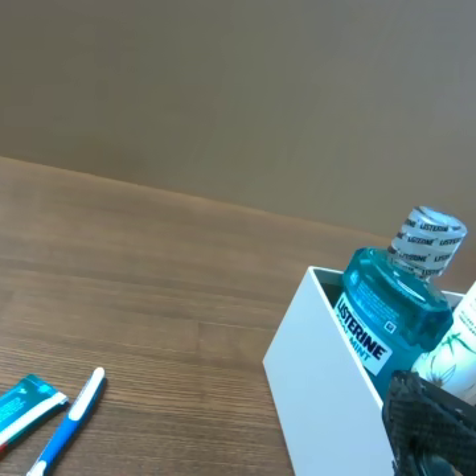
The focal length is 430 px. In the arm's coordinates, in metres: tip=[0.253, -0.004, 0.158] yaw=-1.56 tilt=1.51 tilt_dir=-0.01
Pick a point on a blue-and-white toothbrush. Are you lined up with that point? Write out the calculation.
Blue-and-white toothbrush: pixel (87, 398)
Going straight down, the gripper lands: below the image
Error right in the image ≈ -0.020 m
Error up in the image ≈ 0.125 m
Image right, in the arm's axes = (cos(yaw), sin(yaw)) = (cos(-1.56), sin(-1.56)) = (0.011, -1.000)
Image up, in the arm's axes = (-sin(yaw), cos(yaw)) = (1.000, 0.011)
Move = error right · image right + error up · image up = -0.020 · (0.011, -1.000) + 0.125 · (1.000, 0.011) = (0.125, 0.021) m
Goal = tip + move = (0.253, -0.004) + (0.125, 0.021) = (0.378, 0.017) m
Length of the move = √(0.125² + 0.021²) = 0.127 m
Lined up (within 0.02 m)? 0.127 ≥ 0.02, so no
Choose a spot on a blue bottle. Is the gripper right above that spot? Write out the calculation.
Blue bottle: pixel (393, 306)
Going straight down, the gripper lands: below the image
Error right in the image ≈ 0.143 m
Error up in the image ≈ 0.134 m
Image right, in the arm's axes = (cos(yaw), sin(yaw)) = (cos(-1.56), sin(-1.56)) = (0.011, -1.000)
Image up, in the arm's axes = (-sin(yaw), cos(yaw)) = (1.000, 0.011)
Move = error right · image right + error up · image up = 0.143 · (0.011, -1.000) + 0.134 · (1.000, 0.011) = (0.136, -0.142) m
Goal = tip + move = (0.253, -0.004) + (0.136, -0.142) = (0.389, -0.146) m
Length of the move = √(0.136² + (-0.142)²) = 0.197 m
Lined up (within 0.02 m)? 0.197 ≥ 0.02, so no
